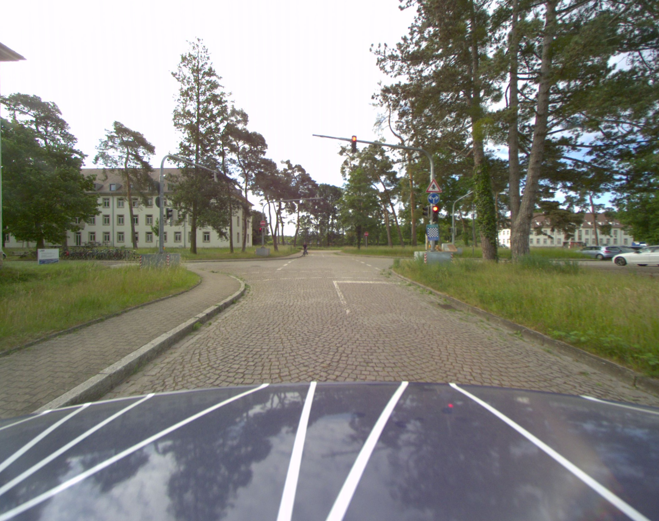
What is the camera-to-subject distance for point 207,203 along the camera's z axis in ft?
94.2

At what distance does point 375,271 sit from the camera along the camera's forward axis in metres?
16.2

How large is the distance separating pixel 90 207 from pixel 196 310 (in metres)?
29.9

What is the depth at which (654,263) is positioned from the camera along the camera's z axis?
1922 centimetres

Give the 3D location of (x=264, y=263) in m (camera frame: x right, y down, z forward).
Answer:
(-5.54, 0.24, 22.47)

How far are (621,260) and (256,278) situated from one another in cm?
2618

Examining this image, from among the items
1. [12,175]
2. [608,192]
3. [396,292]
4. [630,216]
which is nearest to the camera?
[396,292]

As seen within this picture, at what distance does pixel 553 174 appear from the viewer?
56.6 ft

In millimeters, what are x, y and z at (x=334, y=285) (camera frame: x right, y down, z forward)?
(141, 986, 10713)

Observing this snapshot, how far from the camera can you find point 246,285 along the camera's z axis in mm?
11777

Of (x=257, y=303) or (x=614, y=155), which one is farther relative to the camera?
(x=614, y=155)

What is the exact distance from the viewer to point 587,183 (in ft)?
47.6

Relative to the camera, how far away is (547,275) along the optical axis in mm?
10674

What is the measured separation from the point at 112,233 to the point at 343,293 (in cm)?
6261

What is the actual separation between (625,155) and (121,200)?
69.3m

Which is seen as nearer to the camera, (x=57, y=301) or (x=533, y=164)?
(x=57, y=301)

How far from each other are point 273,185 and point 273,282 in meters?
25.1

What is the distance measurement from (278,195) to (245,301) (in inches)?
1043

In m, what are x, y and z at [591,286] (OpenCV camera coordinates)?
(7.49, 0.72, 8.33)

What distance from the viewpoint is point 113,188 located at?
53294 mm

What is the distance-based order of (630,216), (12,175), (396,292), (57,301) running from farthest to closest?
1. (630,216)
2. (12,175)
3. (396,292)
4. (57,301)

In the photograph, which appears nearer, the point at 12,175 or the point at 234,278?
the point at 234,278

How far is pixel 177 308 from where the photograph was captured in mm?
6547
